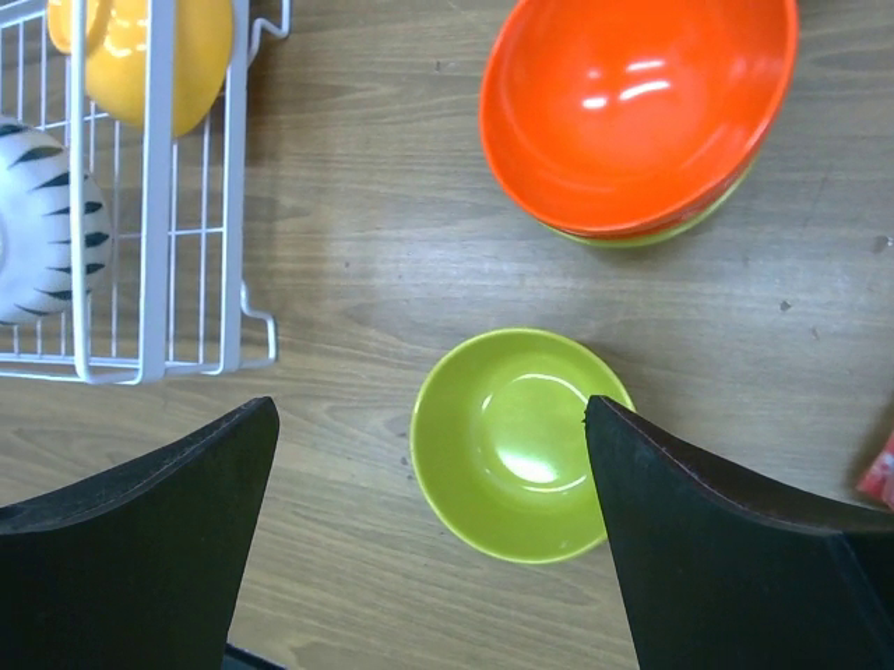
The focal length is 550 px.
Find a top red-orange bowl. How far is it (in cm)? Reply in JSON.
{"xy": [625, 110], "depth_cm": 21.6}
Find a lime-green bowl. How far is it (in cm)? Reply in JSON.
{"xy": [497, 443], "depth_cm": 30.9}
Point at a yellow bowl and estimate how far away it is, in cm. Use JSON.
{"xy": [116, 42], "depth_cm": 28.7}
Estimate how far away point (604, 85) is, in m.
0.220
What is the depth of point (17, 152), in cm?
26.3
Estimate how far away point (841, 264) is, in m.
0.254
